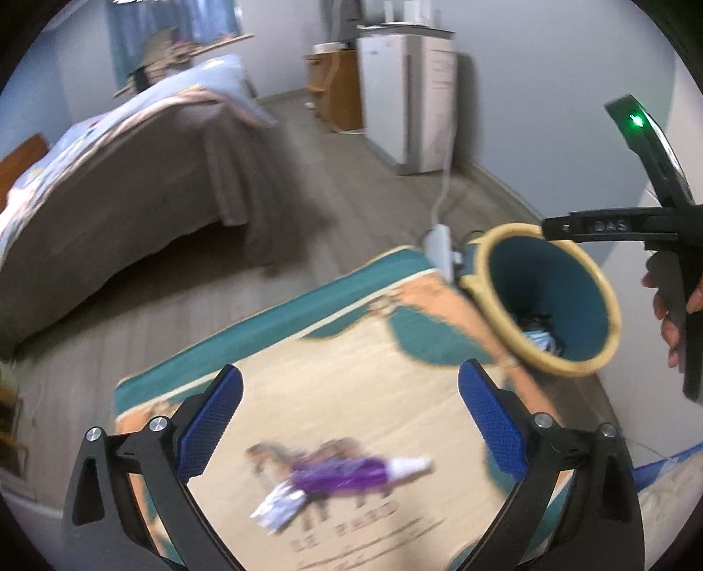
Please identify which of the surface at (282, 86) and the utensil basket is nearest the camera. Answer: no utensil basket visible
Where in the image can you see the white appliance? Answer: (409, 97)
